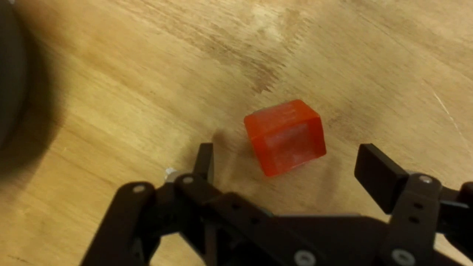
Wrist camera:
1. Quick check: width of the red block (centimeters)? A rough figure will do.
4
